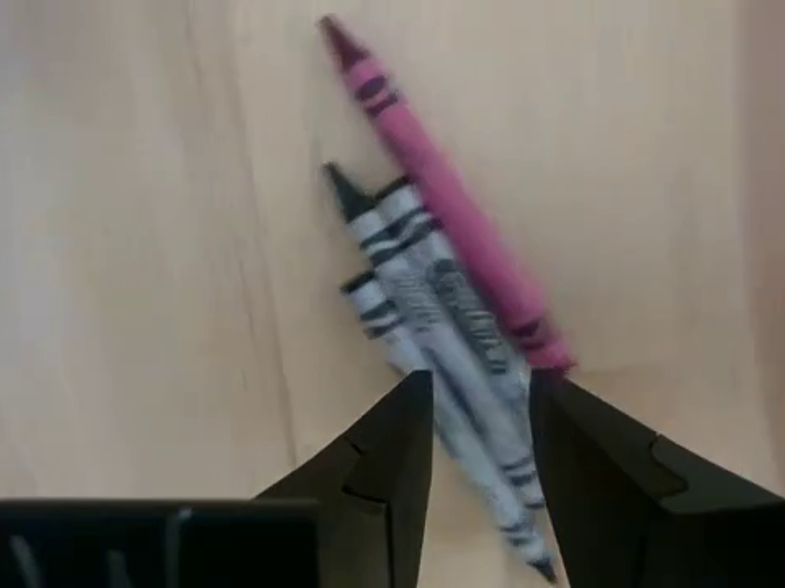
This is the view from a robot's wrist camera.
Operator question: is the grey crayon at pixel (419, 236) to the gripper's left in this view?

Yes.

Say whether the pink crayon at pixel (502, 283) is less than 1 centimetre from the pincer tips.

No.

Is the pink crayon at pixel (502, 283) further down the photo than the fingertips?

No.

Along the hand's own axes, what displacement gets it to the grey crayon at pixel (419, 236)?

Left by 1.4 cm, then up by 2.8 cm, then forward by 1.4 cm.

